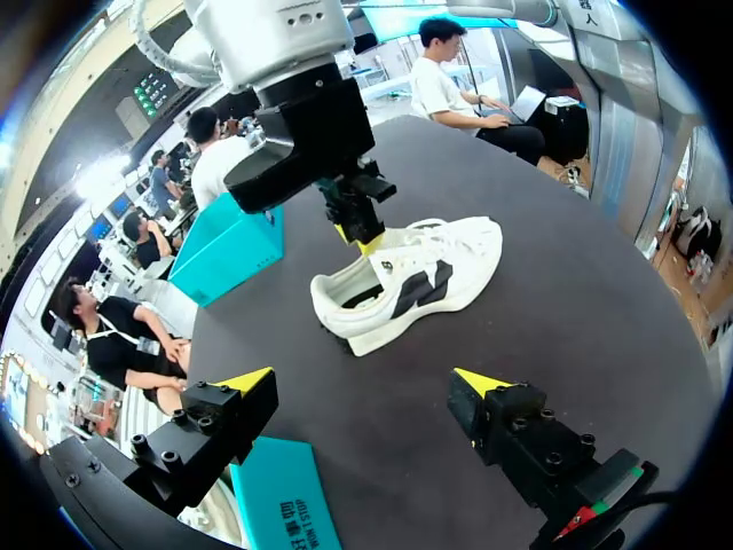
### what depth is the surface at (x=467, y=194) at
0.452 m

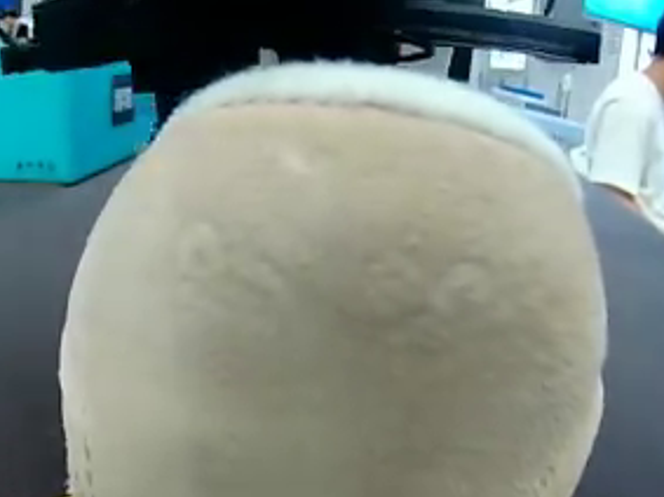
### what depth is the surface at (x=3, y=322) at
0.202 m

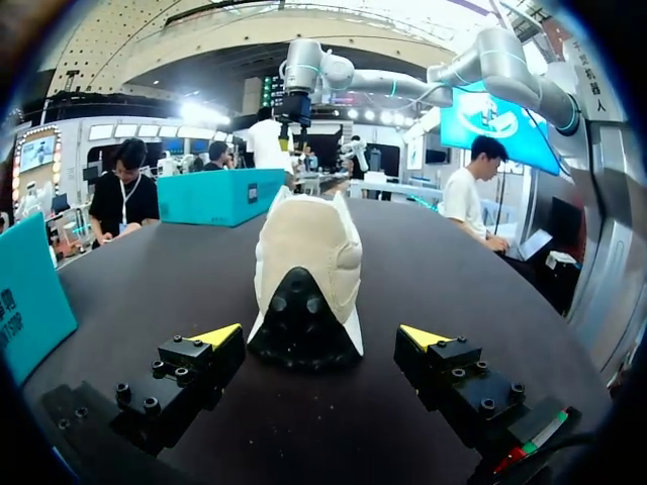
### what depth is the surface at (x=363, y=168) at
3.326 m

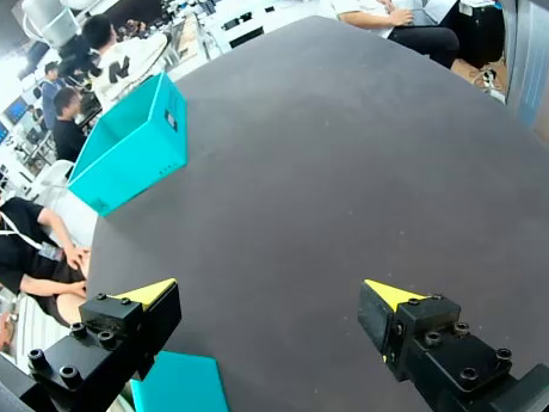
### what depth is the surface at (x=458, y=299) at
0.221 m

